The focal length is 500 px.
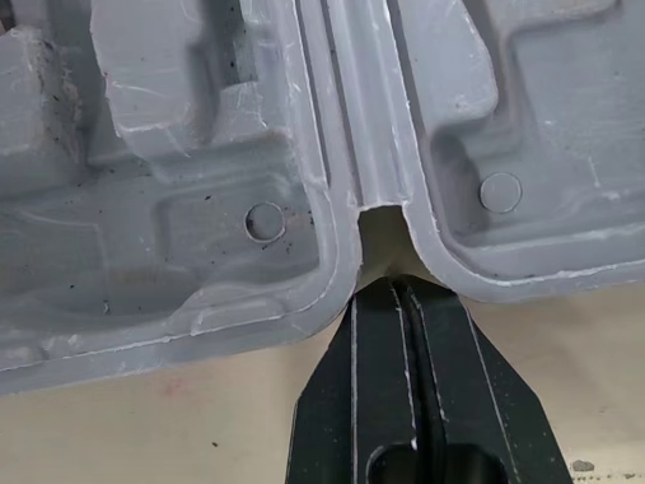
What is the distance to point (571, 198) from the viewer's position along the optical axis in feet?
0.31

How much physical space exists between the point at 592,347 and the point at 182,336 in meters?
0.08

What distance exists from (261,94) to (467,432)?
0.224ft

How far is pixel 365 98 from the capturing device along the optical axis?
8.8 centimetres

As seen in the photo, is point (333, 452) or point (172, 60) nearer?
point (333, 452)

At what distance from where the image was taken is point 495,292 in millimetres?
78

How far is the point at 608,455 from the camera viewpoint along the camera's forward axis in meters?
0.10

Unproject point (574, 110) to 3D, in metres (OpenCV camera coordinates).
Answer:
(0.049, -0.026, 0.096)

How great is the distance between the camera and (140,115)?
9.5 cm

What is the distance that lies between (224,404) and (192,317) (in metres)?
0.04

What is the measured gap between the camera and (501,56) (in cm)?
9.6

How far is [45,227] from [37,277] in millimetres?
11

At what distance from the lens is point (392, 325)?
0.08m

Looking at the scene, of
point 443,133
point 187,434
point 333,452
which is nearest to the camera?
point 333,452

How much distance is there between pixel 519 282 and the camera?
7.9cm

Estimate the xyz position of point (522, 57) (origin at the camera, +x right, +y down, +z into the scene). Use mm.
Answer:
(39, -36, 96)

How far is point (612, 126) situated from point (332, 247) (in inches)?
2.38

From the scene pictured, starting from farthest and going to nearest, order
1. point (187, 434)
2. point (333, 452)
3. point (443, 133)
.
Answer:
point (187, 434), point (443, 133), point (333, 452)

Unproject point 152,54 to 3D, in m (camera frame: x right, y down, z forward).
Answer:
(-0.032, -0.035, 0.097)

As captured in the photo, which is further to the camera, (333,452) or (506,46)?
(506,46)

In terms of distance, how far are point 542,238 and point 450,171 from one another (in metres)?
0.02

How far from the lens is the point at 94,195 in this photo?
109mm
